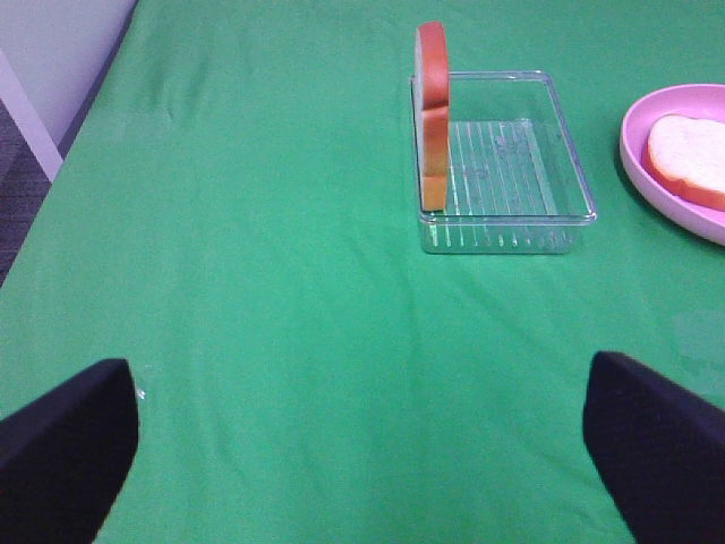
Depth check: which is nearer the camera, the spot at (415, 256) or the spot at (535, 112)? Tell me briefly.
Should be the spot at (415, 256).

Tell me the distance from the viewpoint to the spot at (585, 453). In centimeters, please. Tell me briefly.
35.6 cm or so.

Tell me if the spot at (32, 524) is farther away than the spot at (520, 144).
No

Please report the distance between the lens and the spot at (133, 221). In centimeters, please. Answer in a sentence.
The camera is 48.5 cm from the spot at (133, 221).

